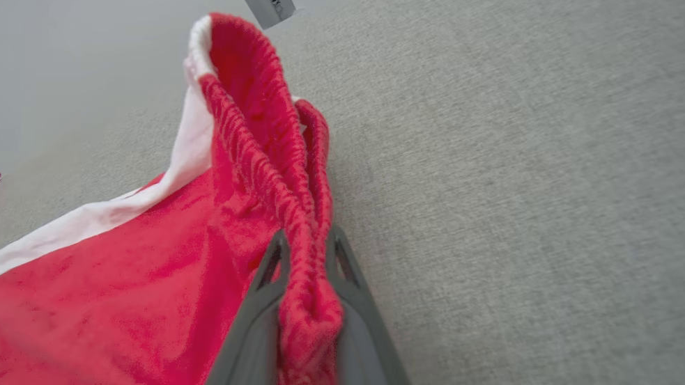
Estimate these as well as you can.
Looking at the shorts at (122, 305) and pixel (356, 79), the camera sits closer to the shorts at (122, 305).
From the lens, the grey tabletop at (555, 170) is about 0.137 m away.
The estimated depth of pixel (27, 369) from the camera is 0.153 m.
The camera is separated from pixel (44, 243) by 0.200 m.
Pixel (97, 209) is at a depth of 0.195 m.
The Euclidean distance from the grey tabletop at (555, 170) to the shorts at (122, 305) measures 0.196 m.
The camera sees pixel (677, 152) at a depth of 0.127 m.
